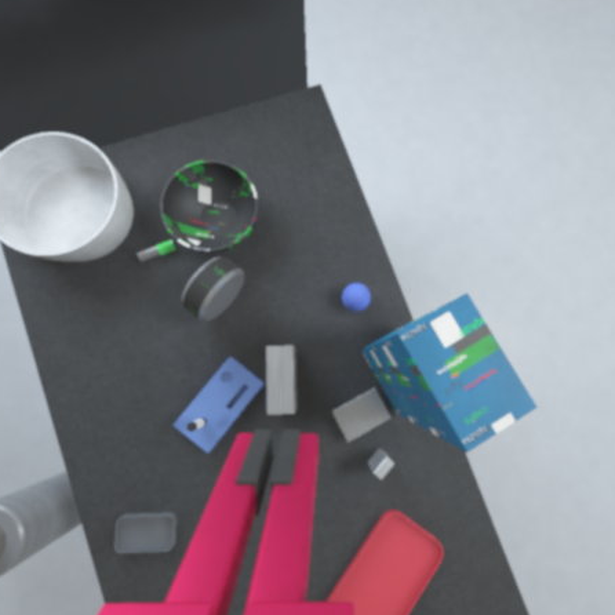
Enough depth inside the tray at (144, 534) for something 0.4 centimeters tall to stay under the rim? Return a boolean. True
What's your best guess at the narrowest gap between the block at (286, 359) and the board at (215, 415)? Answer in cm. About 1.0 centimeters.
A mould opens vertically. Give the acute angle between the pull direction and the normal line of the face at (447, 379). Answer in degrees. About 0°.
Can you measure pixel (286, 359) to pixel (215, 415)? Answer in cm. About 12.8 centimeters.
